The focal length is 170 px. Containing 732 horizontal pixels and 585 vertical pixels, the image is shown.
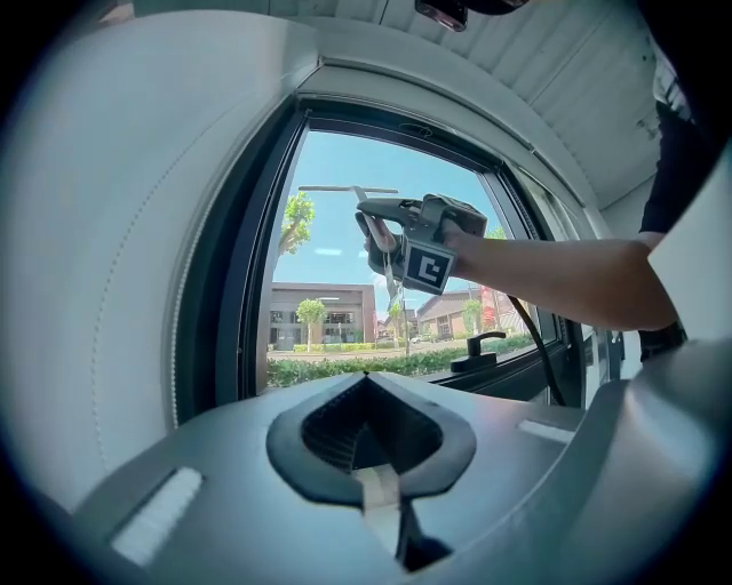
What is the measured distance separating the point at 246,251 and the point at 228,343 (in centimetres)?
11.4

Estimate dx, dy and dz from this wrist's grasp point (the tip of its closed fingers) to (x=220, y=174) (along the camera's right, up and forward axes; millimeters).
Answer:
(-215, 219, 67)

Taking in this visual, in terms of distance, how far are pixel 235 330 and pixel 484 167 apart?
2.966 feet

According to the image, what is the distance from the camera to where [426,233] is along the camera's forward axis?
0.184 m

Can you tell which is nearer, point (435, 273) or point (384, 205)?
point (435, 273)

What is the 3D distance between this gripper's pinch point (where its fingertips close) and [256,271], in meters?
0.202

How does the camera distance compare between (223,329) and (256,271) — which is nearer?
(223,329)

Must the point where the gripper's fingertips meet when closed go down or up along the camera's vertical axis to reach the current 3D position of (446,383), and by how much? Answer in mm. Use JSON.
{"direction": "down", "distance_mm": 85}

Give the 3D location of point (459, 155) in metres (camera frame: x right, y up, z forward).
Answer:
(0.345, 0.489, 0.494)

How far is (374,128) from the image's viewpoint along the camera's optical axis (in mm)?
419

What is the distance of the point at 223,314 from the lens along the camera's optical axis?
0.542 ft

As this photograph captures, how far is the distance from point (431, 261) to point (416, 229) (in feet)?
0.139

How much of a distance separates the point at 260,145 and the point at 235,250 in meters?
0.219

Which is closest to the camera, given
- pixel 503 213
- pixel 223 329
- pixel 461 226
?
pixel 223 329

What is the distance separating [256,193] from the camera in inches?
8.84

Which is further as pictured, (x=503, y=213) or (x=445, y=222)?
(x=503, y=213)

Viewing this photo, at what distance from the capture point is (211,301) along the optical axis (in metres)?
0.160

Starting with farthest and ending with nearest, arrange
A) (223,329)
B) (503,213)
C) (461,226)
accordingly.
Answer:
(503,213) > (461,226) > (223,329)

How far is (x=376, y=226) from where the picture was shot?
24.7 centimetres

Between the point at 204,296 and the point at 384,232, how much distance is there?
0.801 feet

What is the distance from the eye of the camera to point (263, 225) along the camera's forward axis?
227mm

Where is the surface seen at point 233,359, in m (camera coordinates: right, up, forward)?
(-0.143, -0.077, 0.155)

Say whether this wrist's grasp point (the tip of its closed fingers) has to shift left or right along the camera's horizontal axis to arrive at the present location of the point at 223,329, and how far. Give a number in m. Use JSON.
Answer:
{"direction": "left", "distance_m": 0.167}

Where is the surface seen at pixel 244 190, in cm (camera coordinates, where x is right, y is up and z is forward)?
(-18.5, 15.2, 21.2)

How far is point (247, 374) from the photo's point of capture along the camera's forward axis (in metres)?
0.171

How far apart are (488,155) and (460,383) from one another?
809 mm

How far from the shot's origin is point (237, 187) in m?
0.197
